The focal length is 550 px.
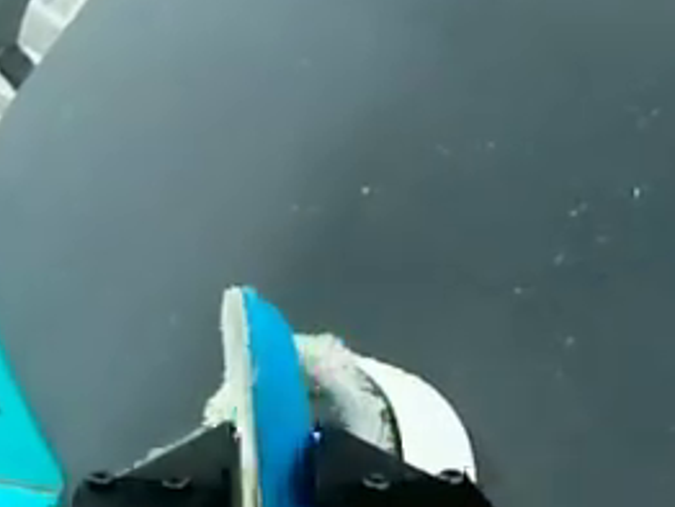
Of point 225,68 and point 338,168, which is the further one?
point 225,68

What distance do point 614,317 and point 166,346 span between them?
18.6 cm

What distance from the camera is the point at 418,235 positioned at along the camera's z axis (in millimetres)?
199

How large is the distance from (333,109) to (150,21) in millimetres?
222

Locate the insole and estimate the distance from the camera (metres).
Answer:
[274,479], 0.094 metres

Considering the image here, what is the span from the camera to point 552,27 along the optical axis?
0.203m

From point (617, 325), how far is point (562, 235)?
0.118ft

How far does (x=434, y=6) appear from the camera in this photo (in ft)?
0.784

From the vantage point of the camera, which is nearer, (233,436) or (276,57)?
(233,436)

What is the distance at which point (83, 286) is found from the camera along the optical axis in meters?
0.285

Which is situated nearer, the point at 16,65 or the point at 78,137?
the point at 78,137

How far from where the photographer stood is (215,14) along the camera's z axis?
33.0 centimetres

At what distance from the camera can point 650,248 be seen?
156mm

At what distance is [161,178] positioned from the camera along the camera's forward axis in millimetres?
287

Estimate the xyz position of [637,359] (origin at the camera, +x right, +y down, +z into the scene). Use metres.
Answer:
(0.092, 0.032, 0.147)

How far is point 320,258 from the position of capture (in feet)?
0.710

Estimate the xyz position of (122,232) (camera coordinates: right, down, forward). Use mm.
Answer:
(-119, -11, 286)

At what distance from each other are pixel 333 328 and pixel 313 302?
15mm
